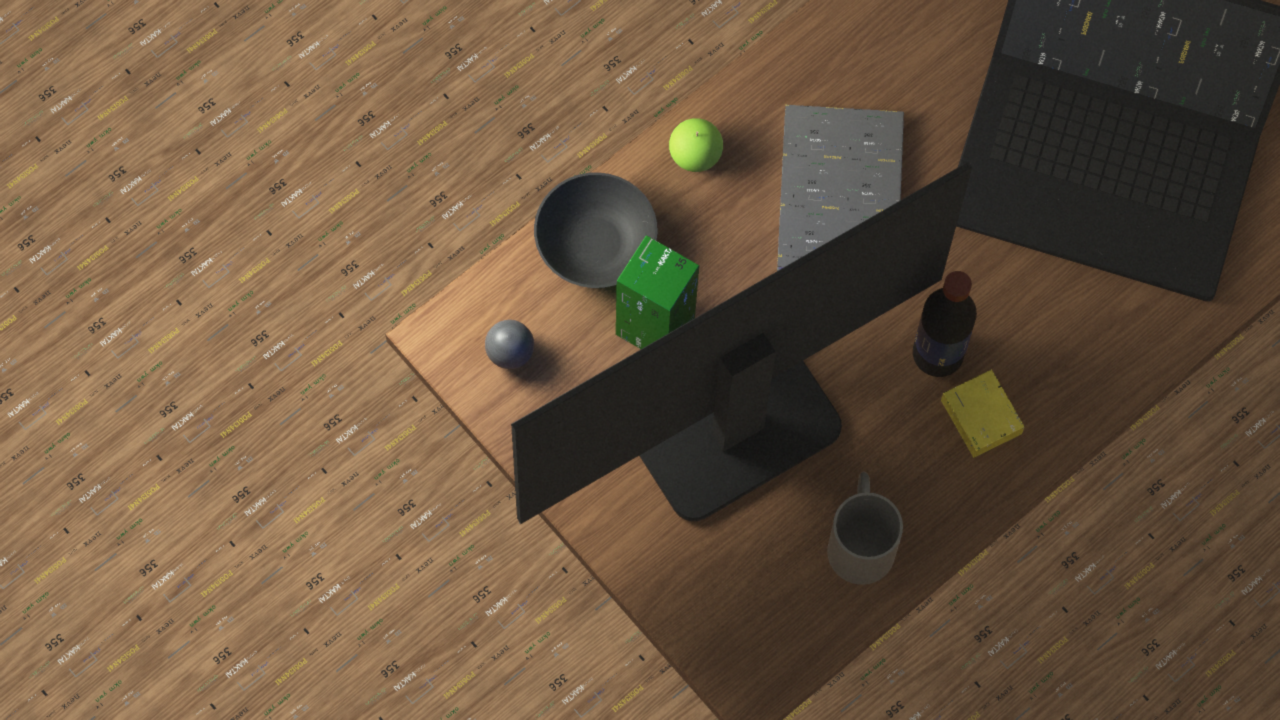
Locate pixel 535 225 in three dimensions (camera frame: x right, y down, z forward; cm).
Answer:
(-12.0, -15.5, 417.4)

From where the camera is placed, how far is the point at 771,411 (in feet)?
13.58

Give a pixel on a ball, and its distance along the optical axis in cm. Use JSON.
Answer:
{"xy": [509, 344], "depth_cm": 411.4}

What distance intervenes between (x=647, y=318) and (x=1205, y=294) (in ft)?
2.16

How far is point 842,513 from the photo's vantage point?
4.04 meters

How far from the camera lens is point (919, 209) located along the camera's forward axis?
3816 millimetres

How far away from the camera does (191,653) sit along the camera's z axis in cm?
489.2

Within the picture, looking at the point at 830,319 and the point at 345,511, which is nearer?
the point at 830,319

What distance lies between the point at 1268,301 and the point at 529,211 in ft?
4.17

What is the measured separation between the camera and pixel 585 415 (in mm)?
3786

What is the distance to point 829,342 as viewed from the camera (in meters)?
4.08

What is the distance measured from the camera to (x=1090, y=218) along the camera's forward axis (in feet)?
13.85

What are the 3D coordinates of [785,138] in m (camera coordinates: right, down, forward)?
(0.170, -0.259, 4.244)

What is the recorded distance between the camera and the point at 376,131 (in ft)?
16.87

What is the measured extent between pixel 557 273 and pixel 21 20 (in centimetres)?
135.7

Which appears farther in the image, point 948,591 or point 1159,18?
point 948,591

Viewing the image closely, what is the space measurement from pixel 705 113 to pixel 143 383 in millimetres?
1116

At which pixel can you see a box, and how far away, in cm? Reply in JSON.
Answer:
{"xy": [982, 413], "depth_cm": 412.4}

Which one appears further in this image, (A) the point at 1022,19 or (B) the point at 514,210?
(B) the point at 514,210
